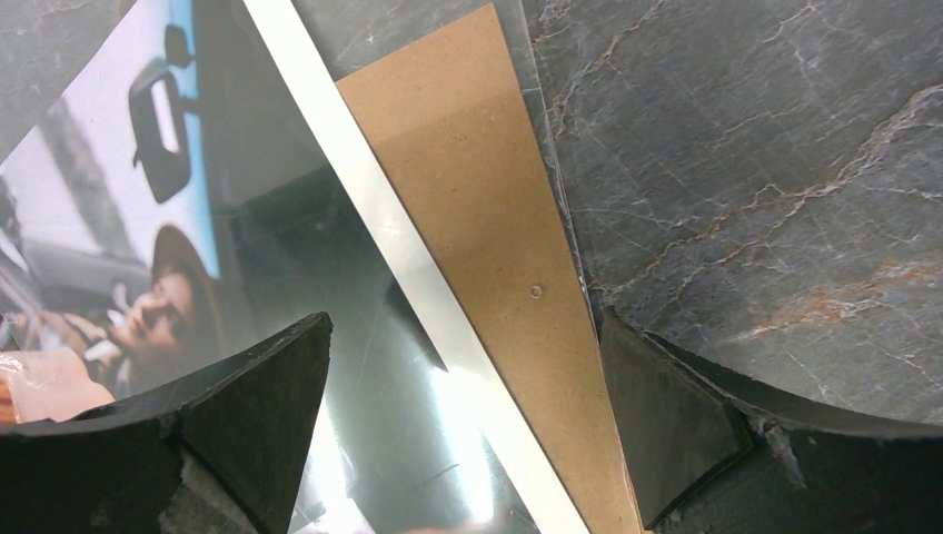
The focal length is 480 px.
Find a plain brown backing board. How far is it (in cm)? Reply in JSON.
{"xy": [434, 99], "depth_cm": 15.7}
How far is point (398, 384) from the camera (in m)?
0.177
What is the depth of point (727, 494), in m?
0.076
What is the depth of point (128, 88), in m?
0.202
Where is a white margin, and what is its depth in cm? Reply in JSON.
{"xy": [286, 38], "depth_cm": 17.1}
